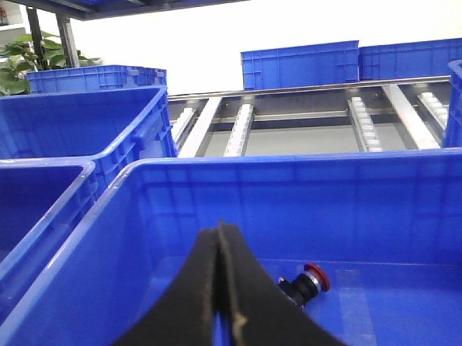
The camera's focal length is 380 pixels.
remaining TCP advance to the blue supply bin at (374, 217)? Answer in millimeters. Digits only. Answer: 313
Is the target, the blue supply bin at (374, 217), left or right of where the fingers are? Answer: right
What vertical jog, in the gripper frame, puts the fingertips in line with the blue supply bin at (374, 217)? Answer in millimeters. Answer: down by 169
